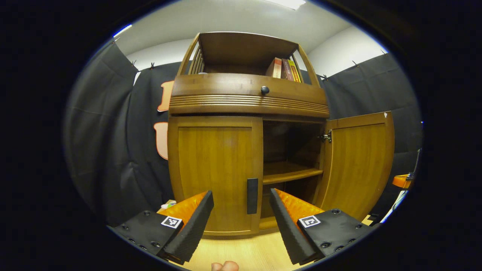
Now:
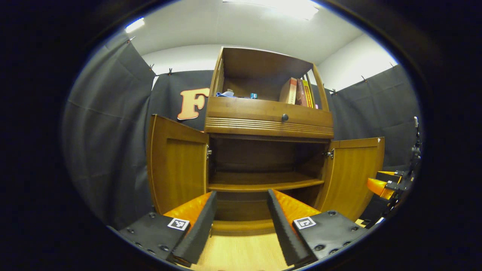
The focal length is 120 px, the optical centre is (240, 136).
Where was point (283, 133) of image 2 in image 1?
[265, 109]
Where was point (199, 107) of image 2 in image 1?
hidden
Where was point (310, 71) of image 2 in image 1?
[296, 52]
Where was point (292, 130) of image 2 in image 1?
[275, 105]
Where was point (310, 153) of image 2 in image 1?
[303, 138]
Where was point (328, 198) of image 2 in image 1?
[329, 192]
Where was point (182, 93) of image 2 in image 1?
[162, 85]
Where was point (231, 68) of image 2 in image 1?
[210, 54]
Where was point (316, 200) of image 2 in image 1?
[314, 195]
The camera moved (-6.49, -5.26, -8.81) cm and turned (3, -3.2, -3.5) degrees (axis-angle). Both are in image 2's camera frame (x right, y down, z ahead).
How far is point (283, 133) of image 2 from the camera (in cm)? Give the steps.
Match in image 1: (265, 109)
Lens distortion: too large to triangulate
Depth by eye ~ 42.6 cm
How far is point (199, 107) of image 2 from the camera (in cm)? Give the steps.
Match in image 1: hidden, so can't triangulate
Depth by eye ~ 95.0 cm
